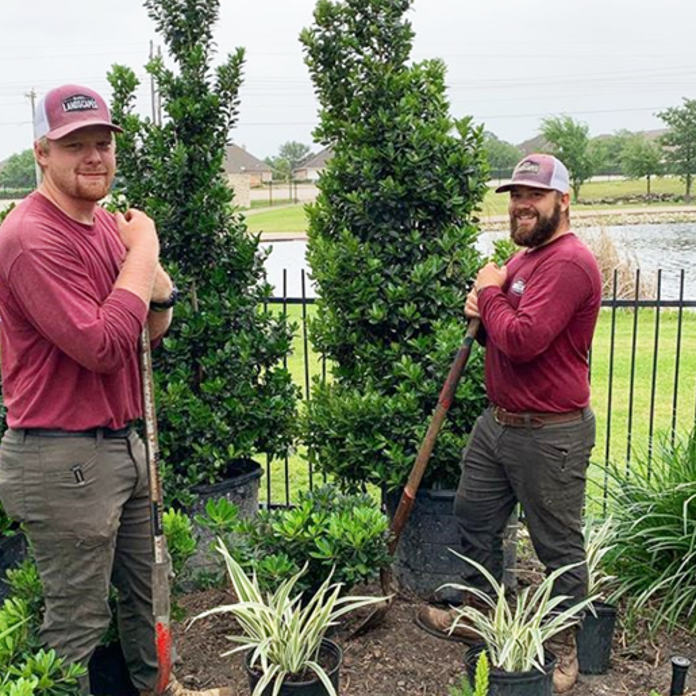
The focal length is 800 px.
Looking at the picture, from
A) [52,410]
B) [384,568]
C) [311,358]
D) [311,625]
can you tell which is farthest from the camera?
[311,358]

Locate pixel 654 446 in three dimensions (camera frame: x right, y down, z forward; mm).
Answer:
(1929, 619, 5150)

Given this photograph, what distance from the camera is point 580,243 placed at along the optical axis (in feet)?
11.7

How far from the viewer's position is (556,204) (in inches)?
142

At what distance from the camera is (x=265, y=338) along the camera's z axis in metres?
5.04

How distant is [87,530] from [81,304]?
82cm

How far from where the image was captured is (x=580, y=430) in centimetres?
369

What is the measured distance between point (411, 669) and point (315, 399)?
1.65m

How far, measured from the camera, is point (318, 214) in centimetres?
491

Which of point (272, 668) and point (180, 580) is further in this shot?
point (180, 580)

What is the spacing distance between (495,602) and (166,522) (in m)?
1.79

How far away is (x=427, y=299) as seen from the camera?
15.2 ft

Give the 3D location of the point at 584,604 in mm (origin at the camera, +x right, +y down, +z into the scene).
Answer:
(1045, 1135, 3626)

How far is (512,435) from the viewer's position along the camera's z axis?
3.75m

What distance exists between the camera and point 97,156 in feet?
9.11

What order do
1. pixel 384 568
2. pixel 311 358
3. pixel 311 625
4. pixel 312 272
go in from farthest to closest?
pixel 311 358 > pixel 312 272 > pixel 384 568 > pixel 311 625

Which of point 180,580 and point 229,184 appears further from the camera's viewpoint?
point 229,184

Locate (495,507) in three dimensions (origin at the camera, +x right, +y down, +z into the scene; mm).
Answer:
(717, 777, 3970)

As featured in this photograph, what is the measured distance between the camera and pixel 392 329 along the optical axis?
472 cm

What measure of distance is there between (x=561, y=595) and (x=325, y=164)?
2.80 m

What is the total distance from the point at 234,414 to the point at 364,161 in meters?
1.69

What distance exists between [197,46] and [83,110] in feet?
7.33
